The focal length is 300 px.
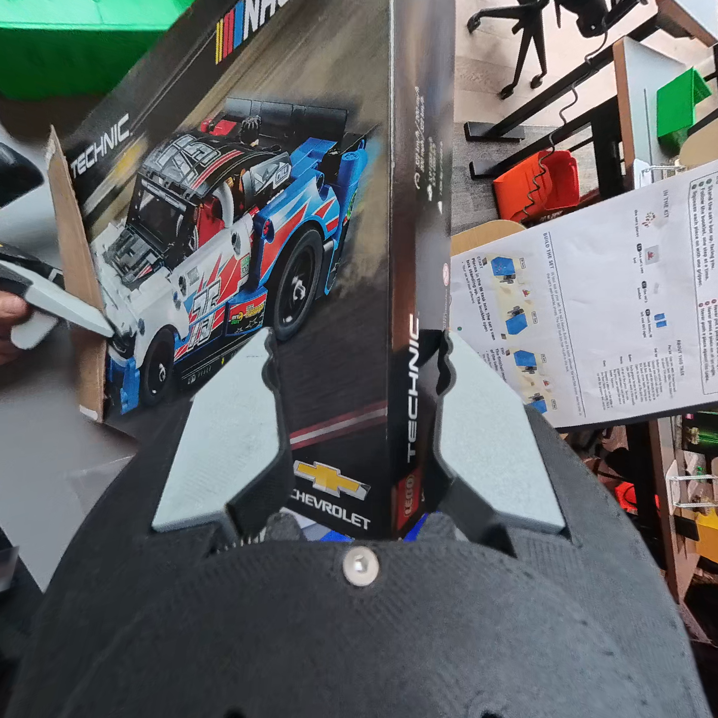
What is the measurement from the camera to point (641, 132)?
1133mm

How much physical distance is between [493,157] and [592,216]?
191.0 cm

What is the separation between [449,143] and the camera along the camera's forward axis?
150mm

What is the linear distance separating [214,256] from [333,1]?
128mm

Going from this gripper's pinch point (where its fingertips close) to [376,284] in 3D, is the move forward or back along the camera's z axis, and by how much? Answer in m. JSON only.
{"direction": "back", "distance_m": 0.035}

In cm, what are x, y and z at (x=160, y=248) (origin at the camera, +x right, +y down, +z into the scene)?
(-14.1, -7.8, 21.3)

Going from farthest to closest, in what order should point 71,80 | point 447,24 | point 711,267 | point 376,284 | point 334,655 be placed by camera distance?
point 711,267 → point 71,80 → point 447,24 → point 376,284 → point 334,655

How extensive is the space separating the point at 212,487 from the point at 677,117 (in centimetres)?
191.6

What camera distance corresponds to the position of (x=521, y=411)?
8.7 centimetres

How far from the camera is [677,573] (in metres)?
1.498

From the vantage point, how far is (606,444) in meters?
2.274

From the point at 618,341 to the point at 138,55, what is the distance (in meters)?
0.641

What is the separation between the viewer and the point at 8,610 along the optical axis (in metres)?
0.343

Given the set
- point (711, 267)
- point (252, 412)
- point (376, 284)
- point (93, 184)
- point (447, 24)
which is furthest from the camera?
point (711, 267)

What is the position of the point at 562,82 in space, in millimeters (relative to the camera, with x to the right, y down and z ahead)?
(987, -1343, 1463)

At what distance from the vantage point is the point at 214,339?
0.598 feet

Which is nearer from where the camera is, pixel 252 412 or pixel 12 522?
pixel 252 412

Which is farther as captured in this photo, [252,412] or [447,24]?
[447,24]

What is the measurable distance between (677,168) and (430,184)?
1.645m

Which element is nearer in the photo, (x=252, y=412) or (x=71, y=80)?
(x=252, y=412)

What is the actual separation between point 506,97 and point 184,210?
2.469 m

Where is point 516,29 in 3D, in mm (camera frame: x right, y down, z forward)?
(914, -1913, 1750)

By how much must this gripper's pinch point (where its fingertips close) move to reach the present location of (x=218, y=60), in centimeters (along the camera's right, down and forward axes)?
(-7.9, -15.4, 1.7)

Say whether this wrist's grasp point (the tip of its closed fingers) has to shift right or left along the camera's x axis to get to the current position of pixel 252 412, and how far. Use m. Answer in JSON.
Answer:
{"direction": "left", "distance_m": 0.030}

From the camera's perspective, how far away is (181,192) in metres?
0.195

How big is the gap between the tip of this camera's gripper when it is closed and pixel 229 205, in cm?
10.4

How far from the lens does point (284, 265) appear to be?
0.147 meters
